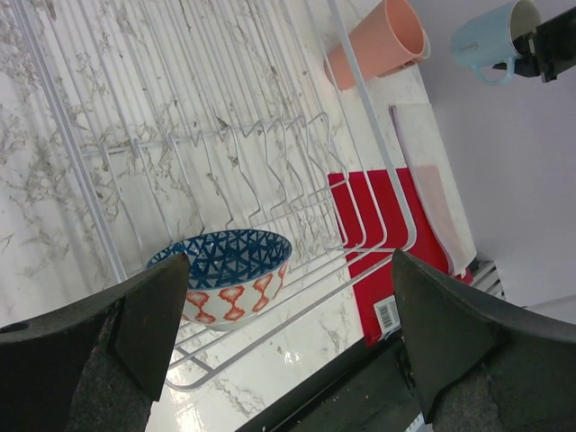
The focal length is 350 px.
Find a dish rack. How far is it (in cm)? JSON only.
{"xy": [202, 121], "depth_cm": 39.2}
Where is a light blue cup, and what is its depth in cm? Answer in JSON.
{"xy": [482, 44], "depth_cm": 54.2}
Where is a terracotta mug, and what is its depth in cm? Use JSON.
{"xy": [387, 40], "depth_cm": 44.5}
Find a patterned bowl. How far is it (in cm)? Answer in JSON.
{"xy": [238, 265], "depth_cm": 33.8}
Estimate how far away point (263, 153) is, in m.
0.436
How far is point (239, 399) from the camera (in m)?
0.358
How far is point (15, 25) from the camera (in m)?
0.298
